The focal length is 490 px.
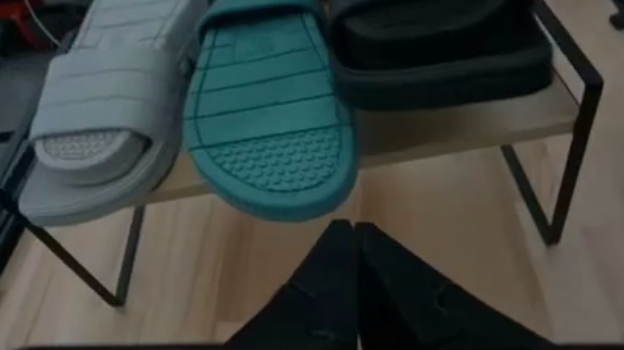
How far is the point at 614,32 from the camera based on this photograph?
24.20 inches

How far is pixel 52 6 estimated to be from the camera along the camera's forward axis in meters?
2.890

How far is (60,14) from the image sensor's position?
2.882 metres

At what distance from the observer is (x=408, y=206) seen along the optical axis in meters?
0.496

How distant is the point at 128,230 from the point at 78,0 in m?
3.005

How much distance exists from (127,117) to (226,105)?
0.272ft

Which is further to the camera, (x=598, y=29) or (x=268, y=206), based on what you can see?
(x=598, y=29)

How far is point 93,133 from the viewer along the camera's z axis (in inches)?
13.62

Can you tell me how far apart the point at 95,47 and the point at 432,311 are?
39.8cm

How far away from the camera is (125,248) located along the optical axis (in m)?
0.527

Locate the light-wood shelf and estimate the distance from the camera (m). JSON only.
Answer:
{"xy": [457, 128], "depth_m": 0.347}

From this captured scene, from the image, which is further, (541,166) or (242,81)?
(541,166)

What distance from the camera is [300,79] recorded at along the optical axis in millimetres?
314

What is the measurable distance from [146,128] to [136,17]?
125mm

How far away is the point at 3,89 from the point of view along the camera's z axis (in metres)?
2.763

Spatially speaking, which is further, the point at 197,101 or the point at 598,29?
the point at 598,29

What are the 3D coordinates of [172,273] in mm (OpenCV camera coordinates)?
(-140, 99, 497)

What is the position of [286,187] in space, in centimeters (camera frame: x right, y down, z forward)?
(-1.4, 0.7, 27.0)
